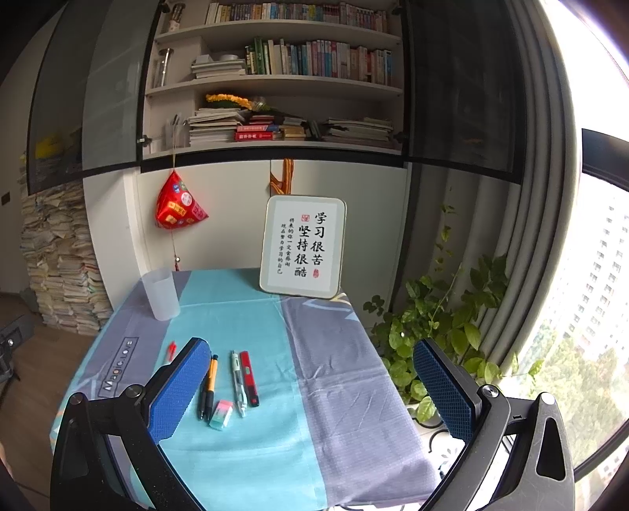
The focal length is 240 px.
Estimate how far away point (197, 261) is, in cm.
86.4
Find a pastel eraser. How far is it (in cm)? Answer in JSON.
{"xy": [221, 414], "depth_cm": 27.1}
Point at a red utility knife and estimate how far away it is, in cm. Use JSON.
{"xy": [249, 378], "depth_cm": 33.8}
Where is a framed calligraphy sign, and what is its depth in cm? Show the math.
Position in the image: (303, 247)
Edges: (298, 295), (307, 195)
Span in the image = sqrt((307 - 298)**2 + (295 - 195)**2) = 100 px
Real span ~ 23.8 cm
Depth = focal length * real span / span in the image = 240 * 23.8 / 100 = 57.1 cm
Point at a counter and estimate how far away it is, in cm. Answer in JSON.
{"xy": [354, 393], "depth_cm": 32.8}
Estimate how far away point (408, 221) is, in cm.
94.2
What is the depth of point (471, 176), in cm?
59.2
